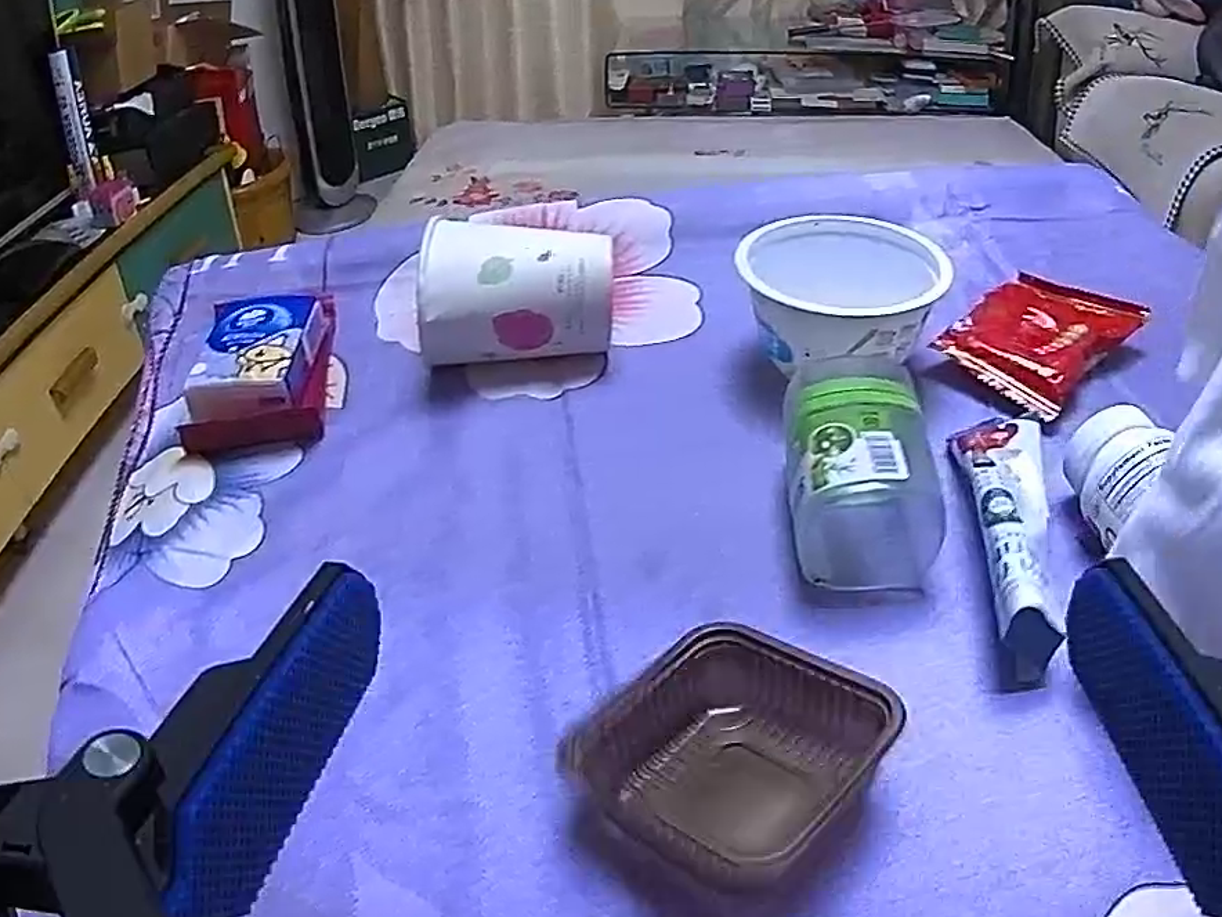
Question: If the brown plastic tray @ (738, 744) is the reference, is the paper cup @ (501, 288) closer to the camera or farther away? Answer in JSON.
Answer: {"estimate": "farther"}

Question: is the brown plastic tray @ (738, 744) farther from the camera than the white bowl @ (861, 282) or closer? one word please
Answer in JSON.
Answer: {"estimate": "closer"}

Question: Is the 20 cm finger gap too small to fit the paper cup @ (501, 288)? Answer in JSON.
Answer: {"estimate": false}

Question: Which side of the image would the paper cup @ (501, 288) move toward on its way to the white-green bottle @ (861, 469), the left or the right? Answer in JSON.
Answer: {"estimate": "right"}

